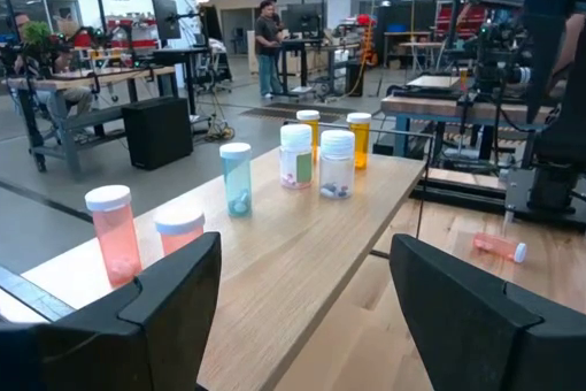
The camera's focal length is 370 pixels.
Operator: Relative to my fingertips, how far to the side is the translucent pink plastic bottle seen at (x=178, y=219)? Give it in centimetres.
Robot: 6.7 centimetres left.
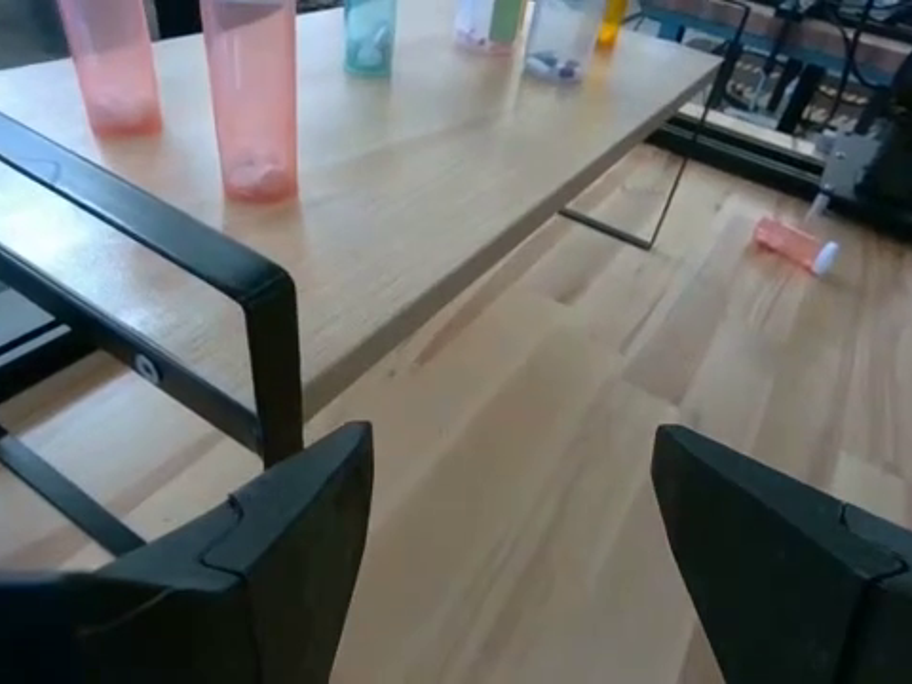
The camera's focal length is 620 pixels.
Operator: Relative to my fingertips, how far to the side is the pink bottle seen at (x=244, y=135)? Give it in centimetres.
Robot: 7.6 centimetres left.
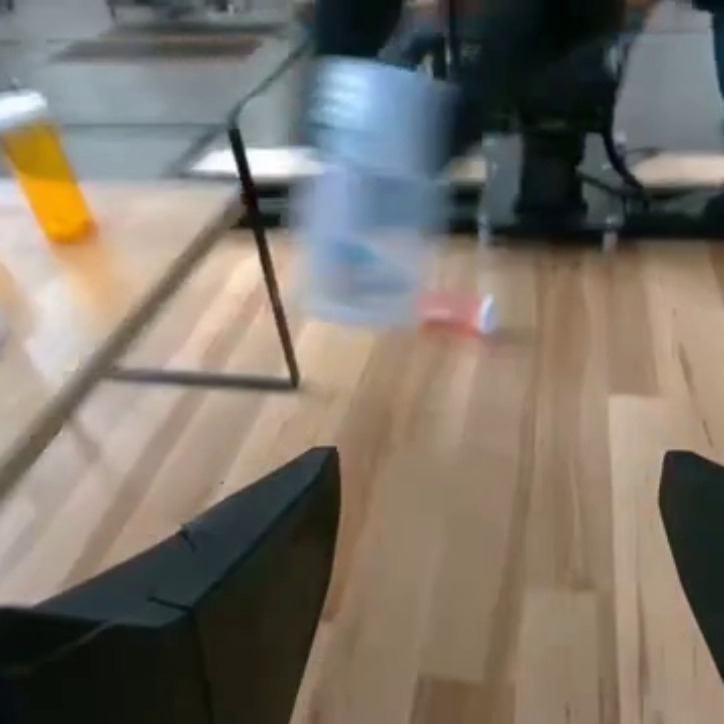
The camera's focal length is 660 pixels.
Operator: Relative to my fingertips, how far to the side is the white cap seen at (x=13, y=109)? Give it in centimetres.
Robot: 20.4 centimetres left.
